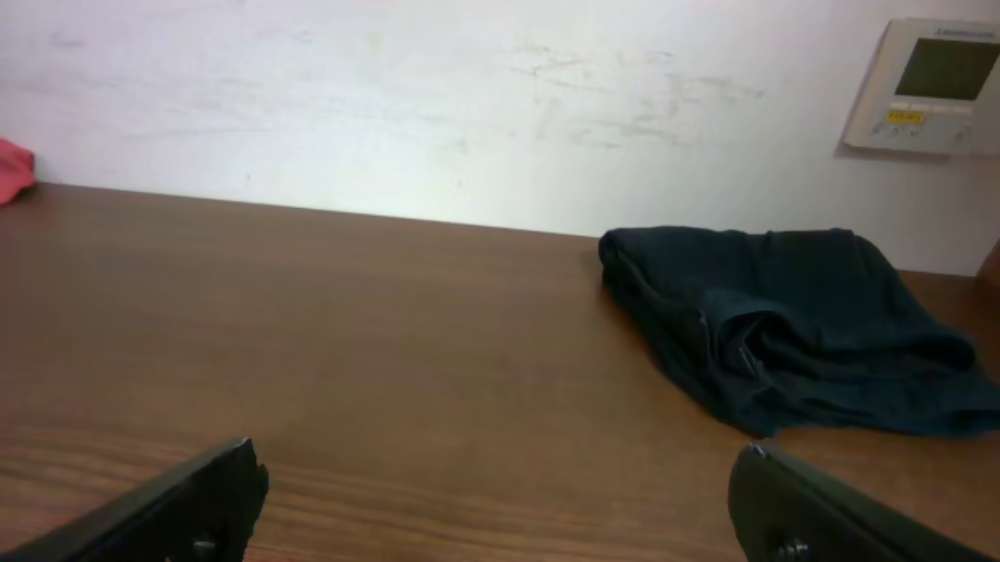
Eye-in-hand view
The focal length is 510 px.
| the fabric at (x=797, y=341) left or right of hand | right |
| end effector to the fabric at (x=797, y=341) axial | 25 cm |
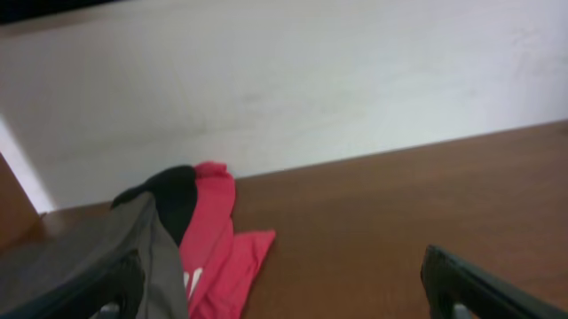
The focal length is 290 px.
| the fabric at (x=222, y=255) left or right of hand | left |
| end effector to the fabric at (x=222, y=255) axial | 23 cm |
